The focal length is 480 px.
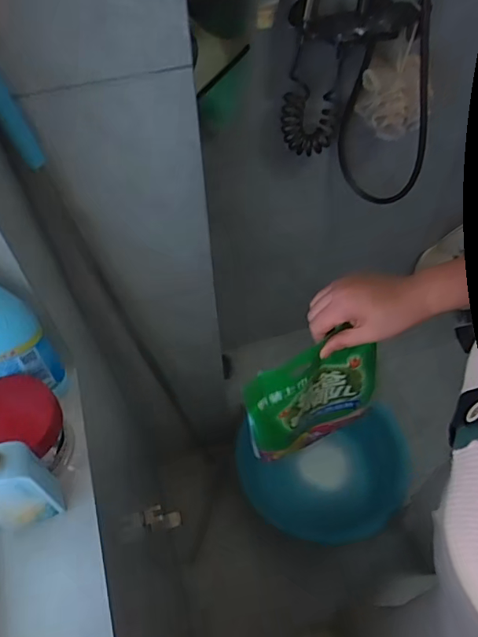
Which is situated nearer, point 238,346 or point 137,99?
point 137,99

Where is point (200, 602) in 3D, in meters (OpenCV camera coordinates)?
(-0.099, 0.737, 1.241)

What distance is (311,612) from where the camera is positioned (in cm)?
124.8

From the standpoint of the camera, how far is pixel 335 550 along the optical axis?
1.330m

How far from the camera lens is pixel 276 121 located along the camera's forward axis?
1.074 m

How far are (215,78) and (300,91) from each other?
0.200m

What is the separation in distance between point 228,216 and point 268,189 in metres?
0.126

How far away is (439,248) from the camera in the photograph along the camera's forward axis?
1622mm

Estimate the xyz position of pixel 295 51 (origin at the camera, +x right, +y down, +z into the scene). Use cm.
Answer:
(11.7, -54.7, 97.9)

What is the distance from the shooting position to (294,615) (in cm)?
124.3

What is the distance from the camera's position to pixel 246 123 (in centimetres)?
103.7

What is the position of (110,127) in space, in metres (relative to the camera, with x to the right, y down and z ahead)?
(-0.170, -0.252, 0.630)

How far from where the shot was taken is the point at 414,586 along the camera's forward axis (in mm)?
1249

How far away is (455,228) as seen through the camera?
1598 mm

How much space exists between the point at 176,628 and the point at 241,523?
302 mm

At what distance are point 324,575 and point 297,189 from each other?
1048 mm

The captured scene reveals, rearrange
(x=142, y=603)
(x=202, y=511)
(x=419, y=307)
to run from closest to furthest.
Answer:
(x=419, y=307) < (x=142, y=603) < (x=202, y=511)

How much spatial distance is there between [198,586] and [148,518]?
0.509m

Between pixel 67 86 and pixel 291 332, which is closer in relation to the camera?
pixel 67 86

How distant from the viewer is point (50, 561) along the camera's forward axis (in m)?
0.544

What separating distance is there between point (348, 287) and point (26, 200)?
463 millimetres

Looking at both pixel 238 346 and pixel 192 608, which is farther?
pixel 238 346

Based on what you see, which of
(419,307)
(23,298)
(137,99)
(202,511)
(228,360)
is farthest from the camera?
(228,360)
